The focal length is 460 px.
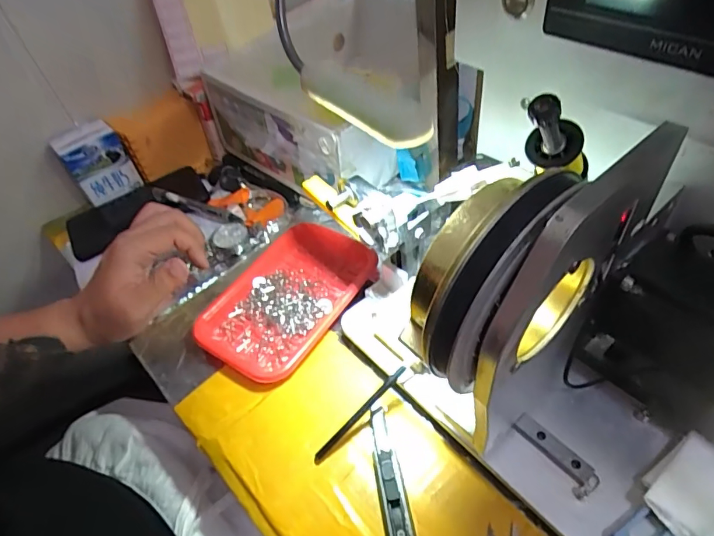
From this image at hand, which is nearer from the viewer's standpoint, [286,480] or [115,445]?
[286,480]

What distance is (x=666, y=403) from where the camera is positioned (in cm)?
31.3

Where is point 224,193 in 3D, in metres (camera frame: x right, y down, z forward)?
(-0.172, -0.097, 0.599)

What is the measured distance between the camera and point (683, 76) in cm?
21.0

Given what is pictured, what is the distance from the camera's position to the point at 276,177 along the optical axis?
58.3 centimetres

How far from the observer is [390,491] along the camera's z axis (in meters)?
0.302

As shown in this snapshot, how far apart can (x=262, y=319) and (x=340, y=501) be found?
7.07 inches

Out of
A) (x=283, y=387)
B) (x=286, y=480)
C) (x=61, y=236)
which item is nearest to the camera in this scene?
(x=286, y=480)

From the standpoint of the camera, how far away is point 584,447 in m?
0.300

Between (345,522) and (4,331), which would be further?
(4,331)

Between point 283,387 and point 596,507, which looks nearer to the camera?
point 596,507

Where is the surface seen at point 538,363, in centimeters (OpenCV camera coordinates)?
(12.4, 6.5, 31.3)

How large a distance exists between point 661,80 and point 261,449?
334 mm

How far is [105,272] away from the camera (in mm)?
410

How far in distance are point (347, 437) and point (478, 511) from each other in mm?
100

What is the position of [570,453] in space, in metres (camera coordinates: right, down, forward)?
(0.138, 0.120, 0.296)

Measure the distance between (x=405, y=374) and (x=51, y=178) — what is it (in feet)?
1.682

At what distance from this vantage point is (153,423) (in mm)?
445

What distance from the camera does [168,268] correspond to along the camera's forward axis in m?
0.392

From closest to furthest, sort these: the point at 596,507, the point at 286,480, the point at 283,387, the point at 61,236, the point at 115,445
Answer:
the point at 596,507 < the point at 286,480 < the point at 283,387 < the point at 115,445 < the point at 61,236

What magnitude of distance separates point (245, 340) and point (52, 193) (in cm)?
36.4

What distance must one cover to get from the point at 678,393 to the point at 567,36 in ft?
0.804

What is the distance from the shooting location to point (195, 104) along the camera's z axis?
0.590 metres
